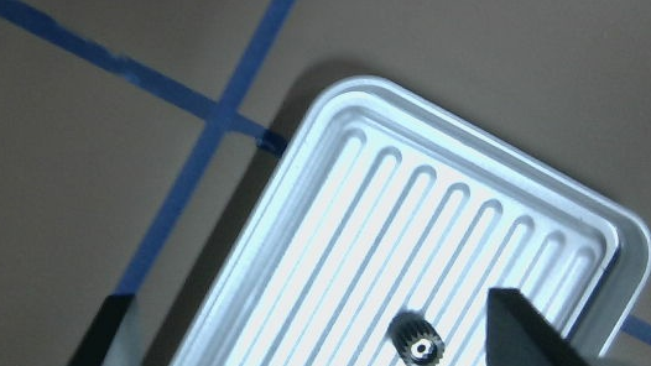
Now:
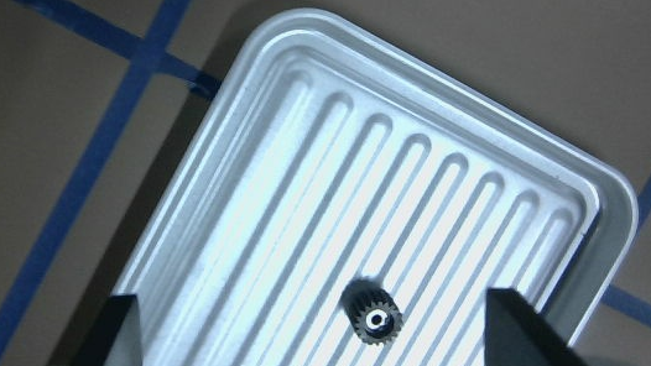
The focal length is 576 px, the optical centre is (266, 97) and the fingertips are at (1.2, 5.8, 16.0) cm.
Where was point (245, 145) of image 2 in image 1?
[306, 194]
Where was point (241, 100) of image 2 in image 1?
[303, 155]
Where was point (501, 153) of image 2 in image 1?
[532, 199]
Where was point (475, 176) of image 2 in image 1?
[509, 219]
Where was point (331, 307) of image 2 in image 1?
[379, 337]
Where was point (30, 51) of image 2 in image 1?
[120, 114]
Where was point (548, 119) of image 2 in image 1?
[575, 169]
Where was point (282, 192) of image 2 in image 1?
[338, 235]
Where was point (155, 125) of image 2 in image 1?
[226, 177]
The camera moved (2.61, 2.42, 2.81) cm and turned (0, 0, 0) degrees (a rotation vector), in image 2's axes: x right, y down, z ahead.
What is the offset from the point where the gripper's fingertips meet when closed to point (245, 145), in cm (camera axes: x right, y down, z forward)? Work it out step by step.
Match in image 1: (306, 194)
Lens distortion: small
Without the rotation = (306, 194) rotated by (0, 0, 0) degrees = (306, 194)
Parallax in x = 306 − 245 = 61 px
Pixels from centre = 306 − 266 = 40 px
Depth = (focal length × move right − pixels from centre × move ahead) ÷ parallax = (576 × 2.61 − 40 × 2.81) ÷ 61 = (1503.36 − 112.4) ÷ 61 = 1390.96 ÷ 61 = 22.8 cm
Right of the camera = (x − centre x) × depth ÷ focal length = (245 − 266) × 22.8 ÷ 576 = -0.8 cm
Down from the camera = (y − centre y) × depth ÷ focal length = (145 − 97) × 22.8 ÷ 576 = 1.9 cm
From the fingertips = (right, down, depth) − fingertips = (-0.8, 1.9, 22.8) − (1.2, 5.8, 16.0) = (-2.0, -3.9, 6.8) cm
Is that point where the fingertips would close? no
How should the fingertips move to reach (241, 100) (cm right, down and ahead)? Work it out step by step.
Match in image 1: (303, 155)
Lens distortion: small
Without the rotation = (303, 155) rotated by (0, 0, 0) degrees = (303, 155)
Parallax in x = 303 − 241 = 62 px
Pixels from centre = 303 − 266 = 37 px
Depth = (focal length × move right − pixels from centre × move ahead) ÷ parallax = (576 × 2.61 − 37 × 2.81) ÷ 62 = (1503.36 − 103.97) ÷ 62 = 1399.39 ÷ 62 = 22.6 cm
Right of the camera = (x − centre x) × depth ÷ focal length = (241 − 266) × 22.6 ÷ 576 = -1.0 cm
Down from the camera = (y − centre y) × depth ÷ focal length = (100 − 97) × 22.6 ÷ 576 = 0.1 cm
From the fingertips = (right, down, depth) − fingertips = (-1.0, 0.1, 22.6) − (1.2, 5.8, 16.0) = (-2.2, -5.7, 6.6) cm
Is that point where the fingertips would close? no
